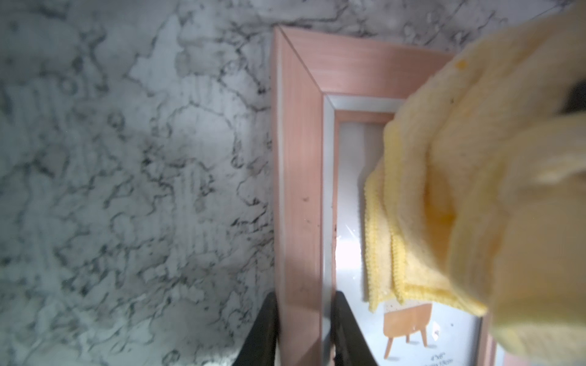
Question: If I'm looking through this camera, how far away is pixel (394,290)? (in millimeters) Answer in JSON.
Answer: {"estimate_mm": 94}

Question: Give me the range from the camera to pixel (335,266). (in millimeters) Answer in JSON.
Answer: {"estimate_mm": 86}

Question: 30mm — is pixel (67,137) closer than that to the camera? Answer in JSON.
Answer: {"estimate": false}

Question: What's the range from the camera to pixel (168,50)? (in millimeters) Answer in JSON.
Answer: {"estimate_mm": 73}

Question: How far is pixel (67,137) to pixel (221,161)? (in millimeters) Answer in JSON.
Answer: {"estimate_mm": 50}

